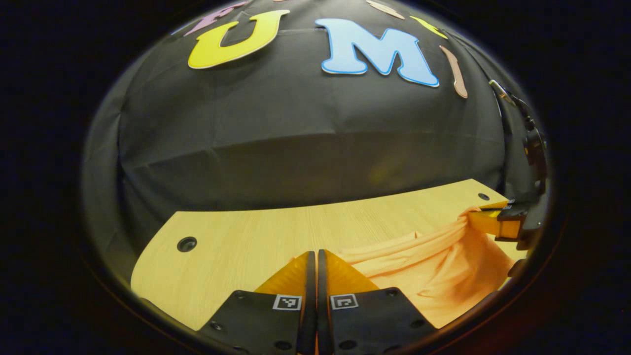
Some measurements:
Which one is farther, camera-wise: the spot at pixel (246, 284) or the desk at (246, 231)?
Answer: the desk at (246, 231)
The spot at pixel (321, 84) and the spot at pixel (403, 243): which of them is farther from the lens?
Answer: the spot at pixel (321, 84)
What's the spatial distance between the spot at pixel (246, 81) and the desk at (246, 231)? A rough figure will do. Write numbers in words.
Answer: forty-one centimetres
